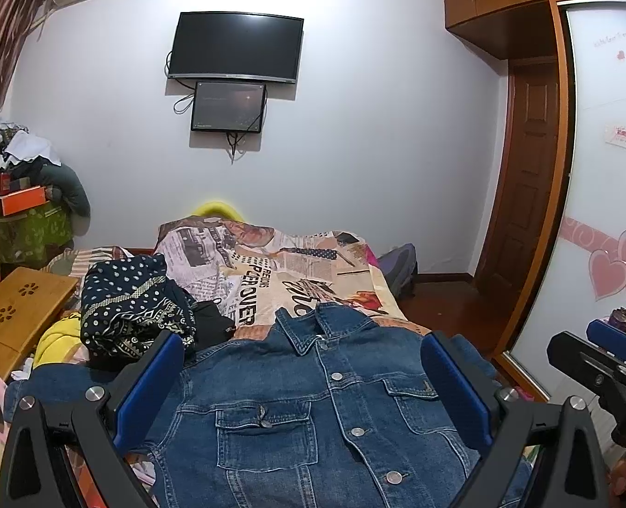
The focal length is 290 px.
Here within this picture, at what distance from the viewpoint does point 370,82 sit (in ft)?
4.913

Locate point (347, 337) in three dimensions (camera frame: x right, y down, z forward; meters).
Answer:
(0.063, 0.149, 0.495)

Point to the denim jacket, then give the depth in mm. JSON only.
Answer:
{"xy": [311, 418], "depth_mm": 321}

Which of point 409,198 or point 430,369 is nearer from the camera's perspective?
point 430,369

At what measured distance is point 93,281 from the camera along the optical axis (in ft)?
1.363

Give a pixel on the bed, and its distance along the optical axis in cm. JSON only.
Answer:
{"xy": [302, 269], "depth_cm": 89.7}

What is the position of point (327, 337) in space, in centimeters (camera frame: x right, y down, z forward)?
(2.6, 15.2, 49.9)

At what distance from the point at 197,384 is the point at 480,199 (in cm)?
238.8

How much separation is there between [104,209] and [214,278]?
124.4cm

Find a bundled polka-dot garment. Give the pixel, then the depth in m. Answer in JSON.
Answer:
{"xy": [130, 306], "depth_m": 0.406}

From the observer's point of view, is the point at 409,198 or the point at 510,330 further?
the point at 409,198

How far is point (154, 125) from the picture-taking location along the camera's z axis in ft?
4.245

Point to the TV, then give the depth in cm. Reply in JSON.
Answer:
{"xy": [234, 45], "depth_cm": 118.3}

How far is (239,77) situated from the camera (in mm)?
1267

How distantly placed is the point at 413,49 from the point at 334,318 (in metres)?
1.867

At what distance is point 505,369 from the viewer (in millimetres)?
1140

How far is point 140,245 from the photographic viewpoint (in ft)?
5.001

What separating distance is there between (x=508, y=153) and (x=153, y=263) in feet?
7.892

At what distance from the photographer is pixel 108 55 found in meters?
1.018

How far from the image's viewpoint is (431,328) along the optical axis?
1565 mm

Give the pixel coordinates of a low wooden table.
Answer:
(10, 311)

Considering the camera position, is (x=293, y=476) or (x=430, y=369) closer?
(x=430, y=369)
